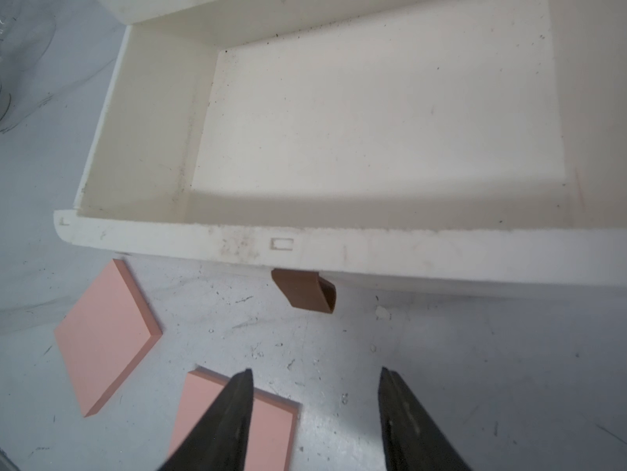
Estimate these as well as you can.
| closer one (the spot at pixel <370, 124>, the bottom drawer at <356, 241>) | bottom drawer at <356, 241> |
| range to the spot at pixel <36, 393> (centimeters) | 21.8 |
| nearest to cam (the spot at pixel <53, 427>|the spot at pixel <72, 148>) | spot at pixel <53, 427> |
| Euclidean distance the spot at pixel <36, 393> to the bottom drawer at <356, 241> (centimeters) | 30.0 |
